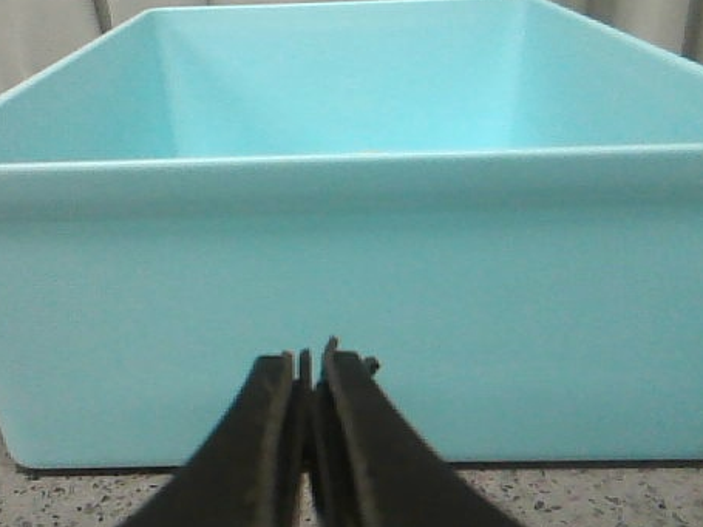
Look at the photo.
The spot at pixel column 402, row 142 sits 49.5 centimeters from the camera.
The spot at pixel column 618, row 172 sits 18.6 centimeters from the camera.
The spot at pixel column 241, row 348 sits 20.9 centimeters from the camera.
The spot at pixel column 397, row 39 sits 46.7 centimeters from the camera.
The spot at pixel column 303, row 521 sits 22.3 centimeters from the camera.
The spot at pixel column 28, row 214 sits 18.5 centimeters from the camera.
